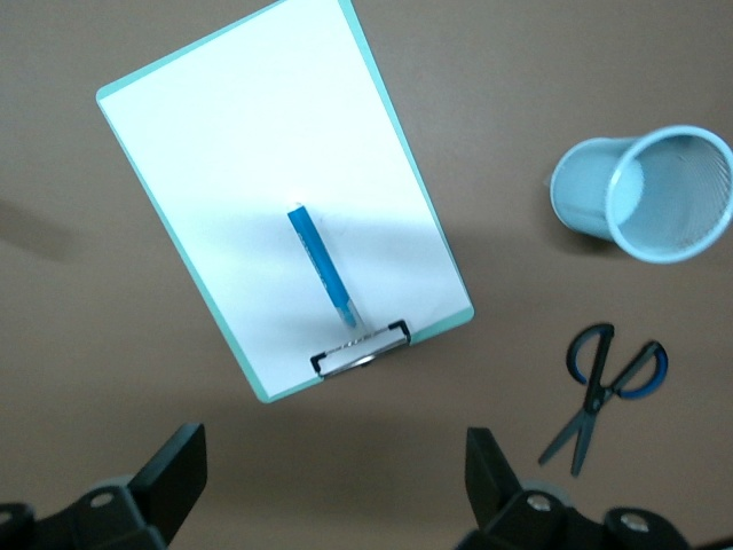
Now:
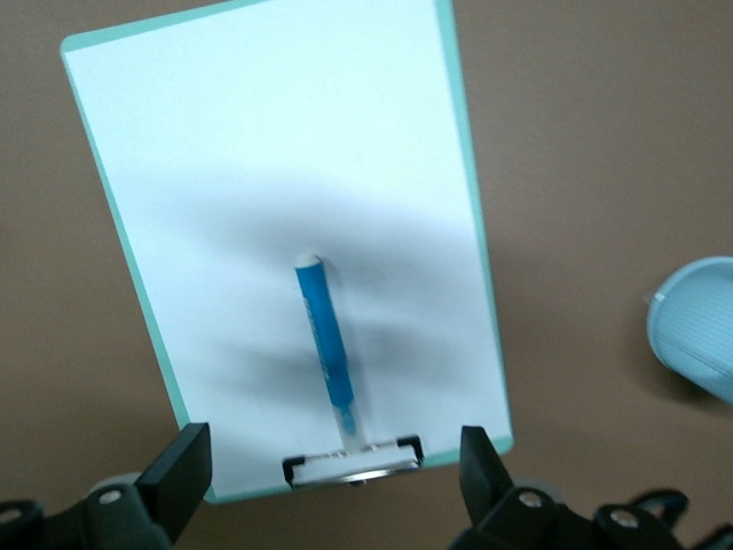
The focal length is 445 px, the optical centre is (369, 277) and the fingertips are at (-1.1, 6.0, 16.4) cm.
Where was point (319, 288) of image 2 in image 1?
[306, 224]
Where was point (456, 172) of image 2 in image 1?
[384, 123]
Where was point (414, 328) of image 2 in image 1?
[381, 240]
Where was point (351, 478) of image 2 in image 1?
[360, 361]
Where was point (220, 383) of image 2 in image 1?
[261, 321]
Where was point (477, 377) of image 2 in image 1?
[436, 268]
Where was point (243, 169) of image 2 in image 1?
[237, 154]
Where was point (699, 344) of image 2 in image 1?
[587, 204]
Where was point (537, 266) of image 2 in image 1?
[460, 176]
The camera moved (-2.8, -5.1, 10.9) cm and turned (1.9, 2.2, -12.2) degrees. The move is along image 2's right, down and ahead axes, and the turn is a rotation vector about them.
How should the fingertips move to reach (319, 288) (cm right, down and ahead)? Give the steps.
In image 1: (306, 224)
Lens distortion: small
Corrected for the turn = (306, 224) rotated by (-1.9, -2.2, 12.2) degrees = (300, 225)
Shift in y = 225 − 288 = -63 px
Pixels from centre = 225 − 277 = -52 px
Depth = (focal length × move down − pixels from centre × move ahead) ÷ shift = (445 × (-5.1) − (-52) × 10.9) ÷ (-63) = (-2269.5 − (-566.8)) ÷ (-63) = -1702.7 ÷ (-63) = 27.0 cm
Right of the camera = (x − centre x) × depth ÷ focal length = (319 − 369) × 27.0 ÷ 445 = -3.0 cm
Down from the camera = (y − centre y) × depth ÷ focal length = (288 − 277) × 27.0 ÷ 445 = 0.7 cm
Offset = (right, down, depth) − fingertips = (-3.0, 0.7, 27.0) − (-1.1, 6.0, 16.4) = (-1.9, -5.3, 10.6) cm
If I closed now, would that point be between the fingertips? no
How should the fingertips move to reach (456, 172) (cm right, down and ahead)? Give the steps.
In image 1: (384, 123)
Lens distortion: small
Corrected for the turn = (384, 123) rotated by (-1.9, -2.2, 12.2) degrees = (397, 144)
Shift in x = 397 − 456 = -59 px
Pixels from centre = 397 − 369 = 28 px
Depth = (focal length × move right − pixels from centre × move ahead) ÷ shift = (445 × (-2.8) − 28 × 10.9) ÷ (-59) = (-1246 − 305.2) ÷ (-59) = -1551.2 ÷ (-59) = 26.3 cm
Right of the camera = (x − centre x) × depth ÷ focal length = (456 − 369) × 26.3 ÷ 445 = 5.1 cm
Down from the camera = (y − centre y) × depth ÷ focal length = (172 − 277) × 26.3 ÷ 445 = -6.2 cm
Offset = (right, down, depth) − fingertips = (5.1, -6.2, 26.3) − (-1.1, 6.0, 16.4) = (6.2, -12.2, 9.9) cm
If I closed now, would that point be between the fingertips? no
